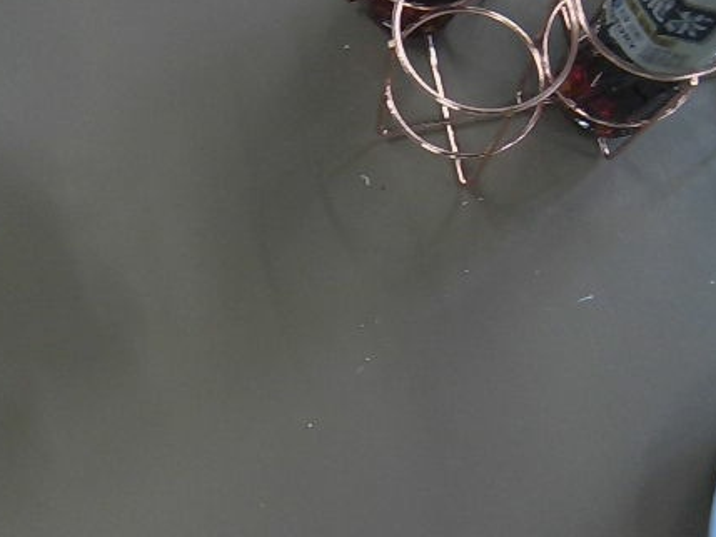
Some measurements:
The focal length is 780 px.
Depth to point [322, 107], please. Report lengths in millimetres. ~472 millimetres
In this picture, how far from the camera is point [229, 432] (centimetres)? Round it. ~43 centimetres
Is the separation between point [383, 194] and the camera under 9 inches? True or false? false
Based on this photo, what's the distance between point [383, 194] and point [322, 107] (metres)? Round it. ~0.07 metres
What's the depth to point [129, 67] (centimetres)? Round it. ~47 centimetres
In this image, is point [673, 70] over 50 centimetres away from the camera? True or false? false
